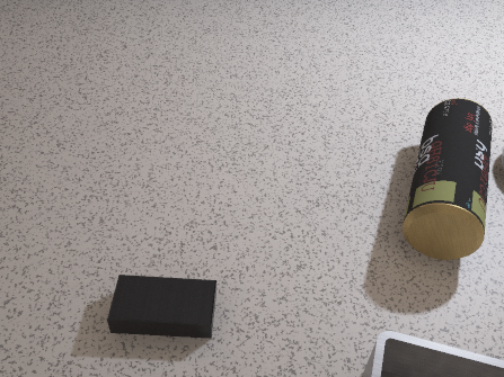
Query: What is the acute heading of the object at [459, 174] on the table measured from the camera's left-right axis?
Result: 70°.
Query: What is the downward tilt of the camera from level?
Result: 45°.
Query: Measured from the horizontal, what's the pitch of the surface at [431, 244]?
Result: 90°.
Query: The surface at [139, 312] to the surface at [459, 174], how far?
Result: 22.7 cm.
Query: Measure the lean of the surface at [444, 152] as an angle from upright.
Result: 65°.
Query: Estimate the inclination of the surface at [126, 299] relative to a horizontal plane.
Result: 0°.
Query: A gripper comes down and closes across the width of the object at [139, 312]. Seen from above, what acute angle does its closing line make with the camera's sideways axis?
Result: 90°.
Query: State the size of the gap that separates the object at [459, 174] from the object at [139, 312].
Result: 13.3 cm.
